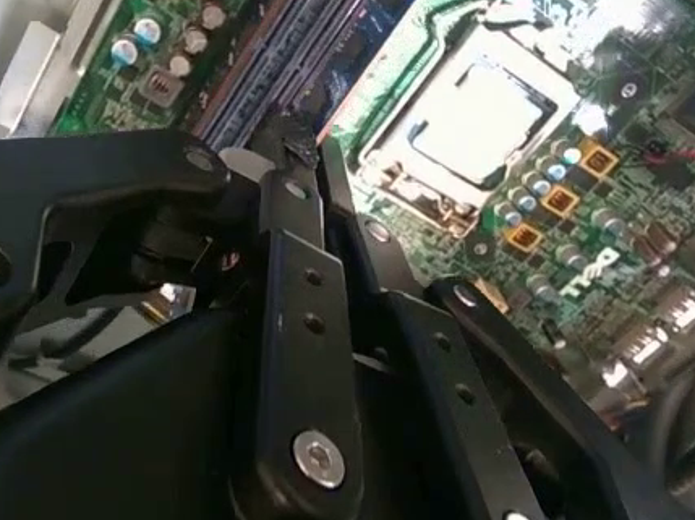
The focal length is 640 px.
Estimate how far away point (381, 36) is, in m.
0.158
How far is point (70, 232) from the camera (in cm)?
8.9
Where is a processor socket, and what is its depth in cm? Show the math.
Location: (485, 104)
Endpoints: (400, 204), (530, 53)
Size in pixels = √((530 - 400)² + (204 - 53)²) = 199 px
Real size ≈ 6.6 cm
Depth = focal length × real size / size in pixels = 640 × 6.6 / 199 = 21.2 cm
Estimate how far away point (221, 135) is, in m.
0.185
